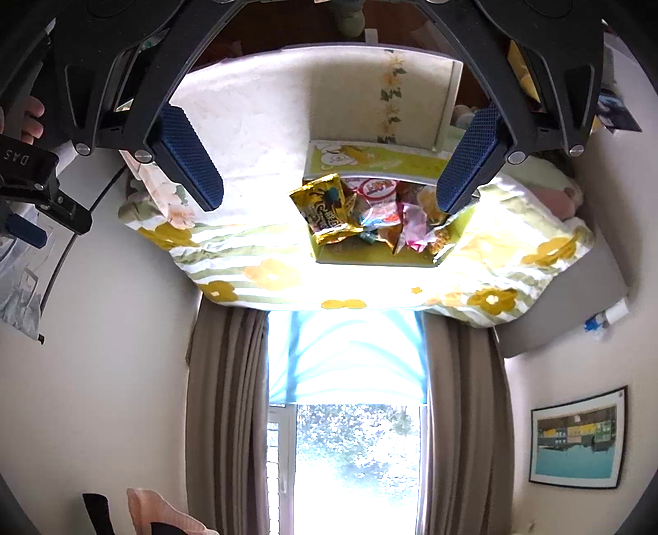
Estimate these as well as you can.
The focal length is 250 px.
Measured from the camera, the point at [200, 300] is 5.3 feet away.
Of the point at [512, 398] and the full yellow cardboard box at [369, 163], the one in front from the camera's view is the full yellow cardboard box at [369, 163].
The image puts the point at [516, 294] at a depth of 3.6 feet.
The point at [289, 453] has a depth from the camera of 4.6 feet.
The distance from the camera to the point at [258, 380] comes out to 4.7 feet.
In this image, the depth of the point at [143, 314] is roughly 3.3 feet.
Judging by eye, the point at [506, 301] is 3.8 feet from the camera.
